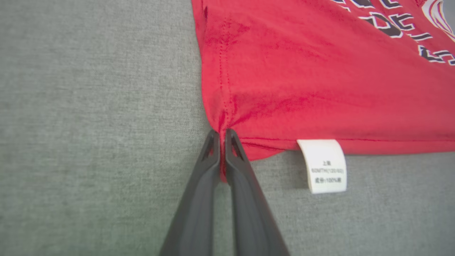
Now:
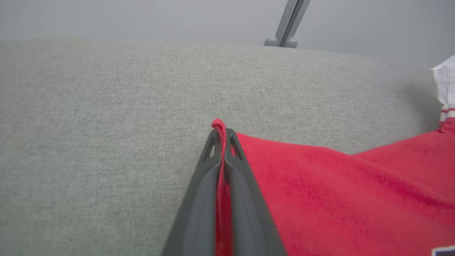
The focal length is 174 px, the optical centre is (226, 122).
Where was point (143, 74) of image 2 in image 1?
out of view
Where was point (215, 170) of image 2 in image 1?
on the gripper
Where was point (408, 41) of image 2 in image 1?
out of view
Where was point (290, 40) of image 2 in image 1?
out of view
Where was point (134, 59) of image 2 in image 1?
out of view
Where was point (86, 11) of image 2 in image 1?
out of view
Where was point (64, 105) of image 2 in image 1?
out of view
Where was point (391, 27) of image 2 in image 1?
out of view
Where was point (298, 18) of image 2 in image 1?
out of view
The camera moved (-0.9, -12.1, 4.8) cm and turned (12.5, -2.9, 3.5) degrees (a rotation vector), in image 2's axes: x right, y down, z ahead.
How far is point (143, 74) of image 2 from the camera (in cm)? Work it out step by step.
Match in image 1: out of view, so can't triangulate
Depth ≈ 18.9 cm
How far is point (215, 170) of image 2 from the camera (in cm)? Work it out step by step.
Match in image 1: it moves with the camera, so can't triangulate
Depth ≈ 7.5 cm
